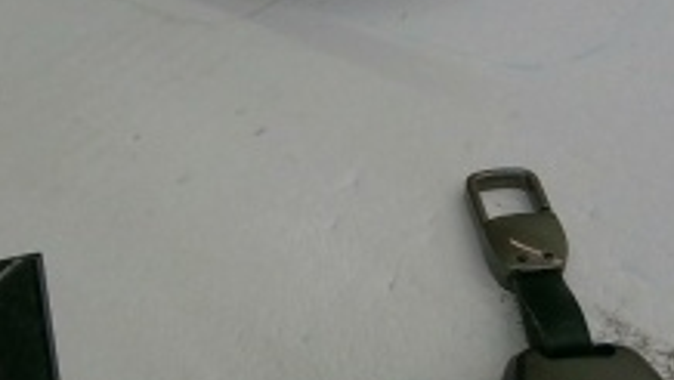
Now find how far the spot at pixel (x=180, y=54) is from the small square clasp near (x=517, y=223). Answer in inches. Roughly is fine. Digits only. 6
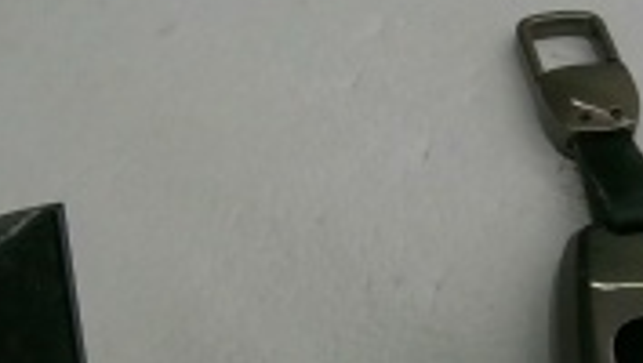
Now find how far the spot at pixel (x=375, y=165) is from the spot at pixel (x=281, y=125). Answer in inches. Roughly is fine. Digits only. 1
